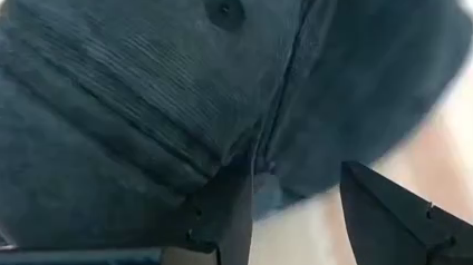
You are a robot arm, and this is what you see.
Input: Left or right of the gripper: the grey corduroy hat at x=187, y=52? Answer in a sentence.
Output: In this image, the grey corduroy hat at x=187, y=52 sits on the gripper's left.
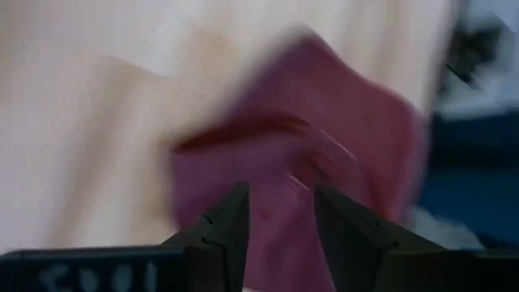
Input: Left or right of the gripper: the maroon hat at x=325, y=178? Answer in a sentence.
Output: In this image, the maroon hat at x=325, y=178 sits on the gripper's right.
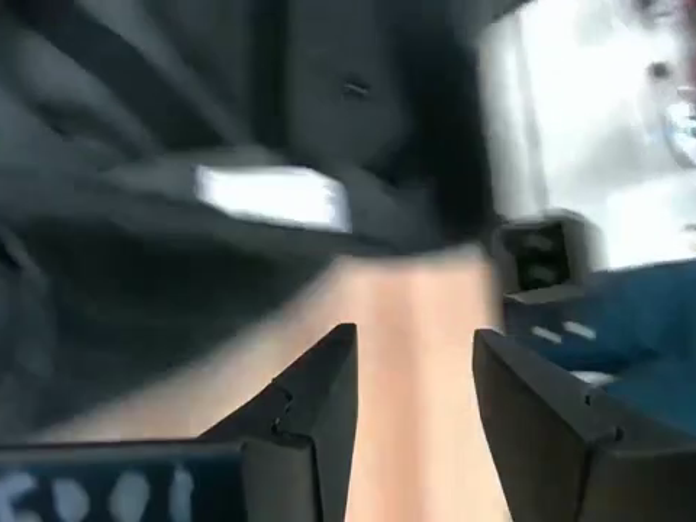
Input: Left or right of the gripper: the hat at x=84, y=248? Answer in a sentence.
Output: In this image, the hat at x=84, y=248 sits on the gripper's left.
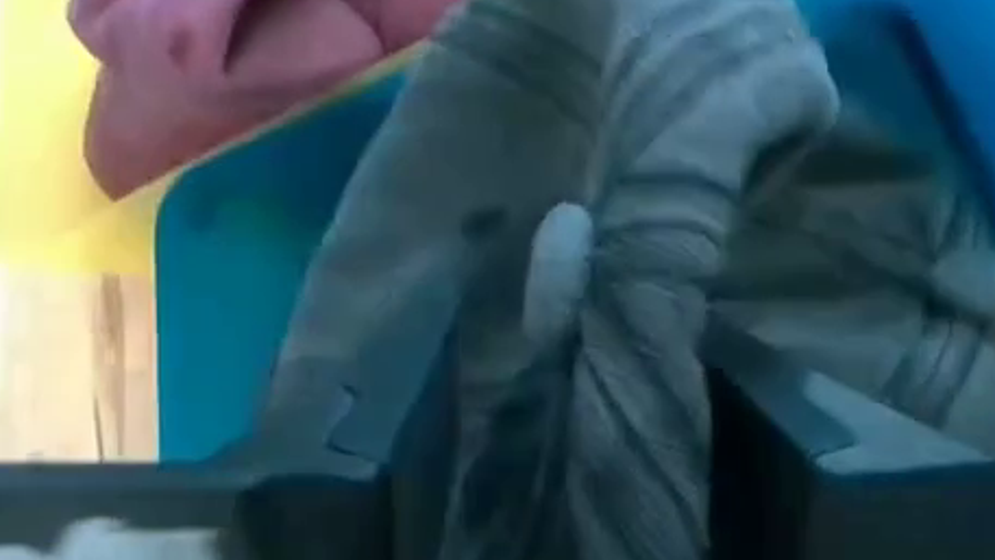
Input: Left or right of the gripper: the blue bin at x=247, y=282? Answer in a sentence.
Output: In this image, the blue bin at x=247, y=282 sits on the gripper's left.
